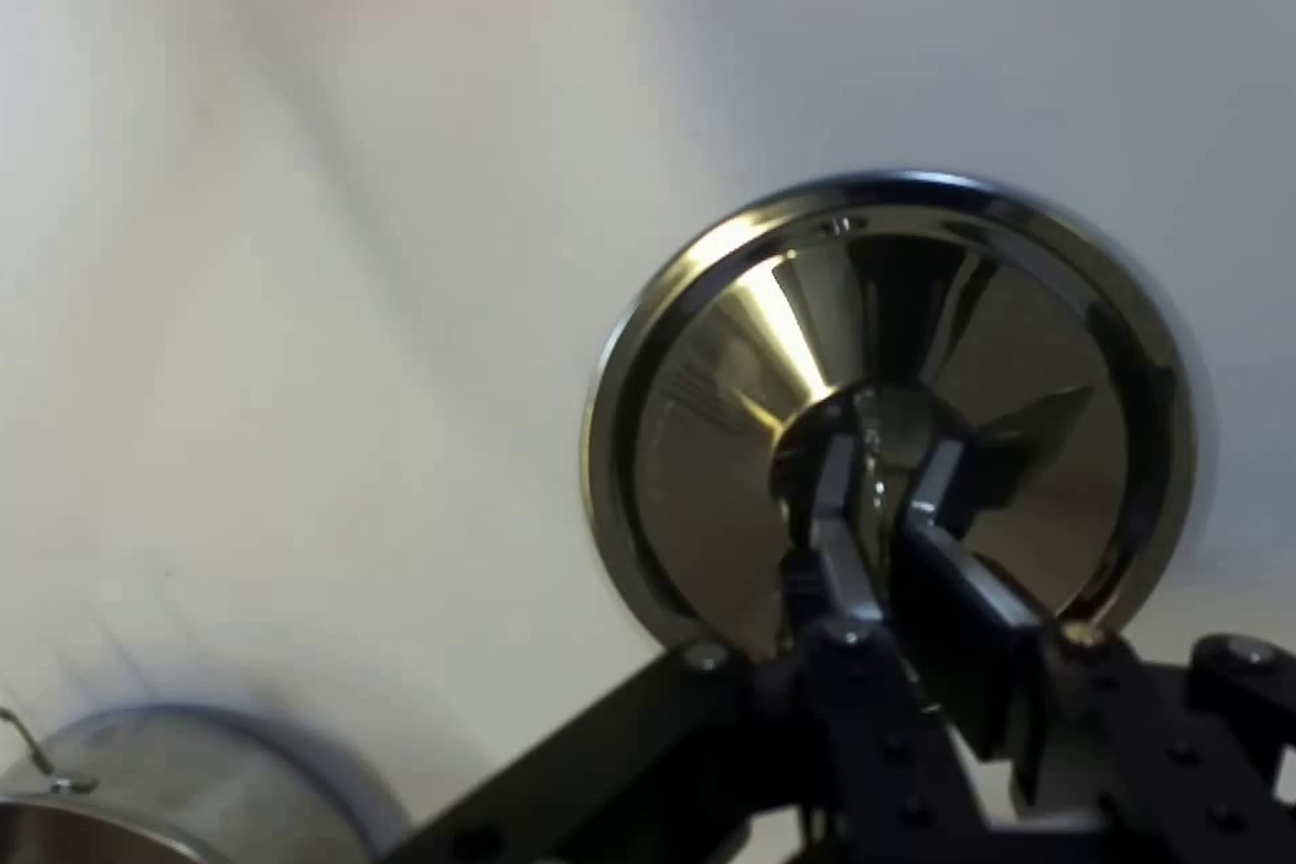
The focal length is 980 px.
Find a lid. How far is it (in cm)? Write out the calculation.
Position in the image: (895, 306)
Edge pixels: (585, 434), (1185, 383)
Span in pixels = sqrt((1185 - 585)^2 + (434 - 383)^2) = 602 px
Actual span: about 9.8 cm
Depth = focal length * actual span / span in pixels = 980 * 9.8 / 602 = 16.0 cm
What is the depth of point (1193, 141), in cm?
14.5
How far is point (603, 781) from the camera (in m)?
0.10
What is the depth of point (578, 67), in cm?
15.1
